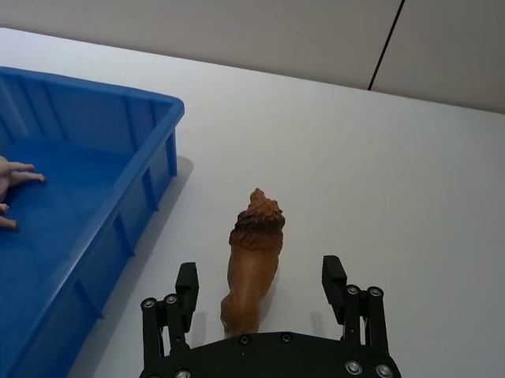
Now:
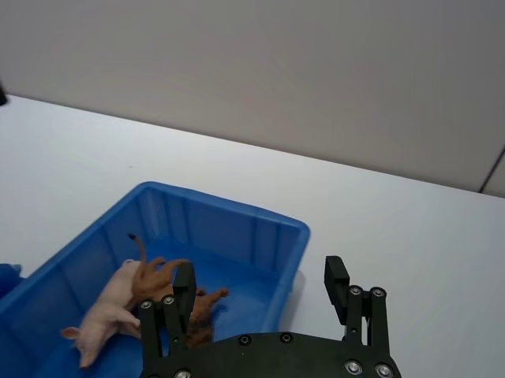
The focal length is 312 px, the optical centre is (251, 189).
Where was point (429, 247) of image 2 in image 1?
[316, 133]
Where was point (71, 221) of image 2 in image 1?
out of view
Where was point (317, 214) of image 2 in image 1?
[211, 111]
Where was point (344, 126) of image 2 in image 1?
[240, 23]
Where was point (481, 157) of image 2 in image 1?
[368, 52]
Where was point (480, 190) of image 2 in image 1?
[369, 88]
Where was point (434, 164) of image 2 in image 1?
[328, 62]
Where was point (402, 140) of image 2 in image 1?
[297, 37]
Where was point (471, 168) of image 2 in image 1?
[360, 64]
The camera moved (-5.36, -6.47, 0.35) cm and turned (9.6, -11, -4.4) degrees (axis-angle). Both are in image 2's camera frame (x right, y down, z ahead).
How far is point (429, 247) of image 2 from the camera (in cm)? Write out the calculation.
In image 1: (316, 133)
Lens distortion: small
Without the rotation = (316, 133) rotated by (-9.6, 11, 4.4) degrees = (383, 192)
Disparity in y = 192 - 247 = -55 px
Pixels from centre = 192 - 189 = 3 px
Depth = (focal length · move down - pixels from centre · move ahead) / disparity = (312 · (-6.47) - 3 · 0.35) / (-55) = (-2018.64 - 1.05) / (-55) = -2019.69 / (-55) = 36.7 cm
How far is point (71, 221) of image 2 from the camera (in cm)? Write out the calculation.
In image 1: out of view, so can't triangulate
Depth by eye ≈ 37.7 cm
